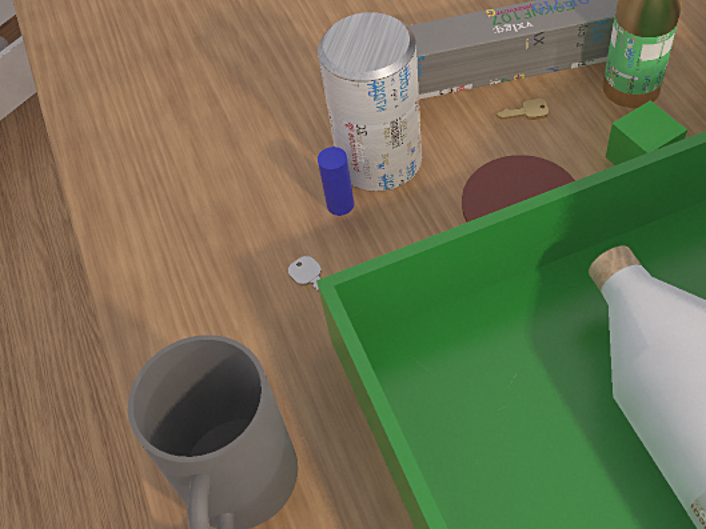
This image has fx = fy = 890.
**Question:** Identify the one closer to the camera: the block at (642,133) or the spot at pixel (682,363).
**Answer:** The spot at pixel (682,363)

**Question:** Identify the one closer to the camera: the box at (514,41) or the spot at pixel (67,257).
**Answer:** The box at (514,41)

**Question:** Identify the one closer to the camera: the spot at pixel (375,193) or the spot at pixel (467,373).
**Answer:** The spot at pixel (467,373)

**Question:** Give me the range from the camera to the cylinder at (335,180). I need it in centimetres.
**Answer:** 63.4 cm

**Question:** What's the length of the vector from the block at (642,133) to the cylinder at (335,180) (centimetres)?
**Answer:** 22.3 cm

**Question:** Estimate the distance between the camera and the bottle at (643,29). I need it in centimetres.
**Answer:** 63.6 cm

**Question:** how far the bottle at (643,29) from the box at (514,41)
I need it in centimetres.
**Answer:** 10.2 cm

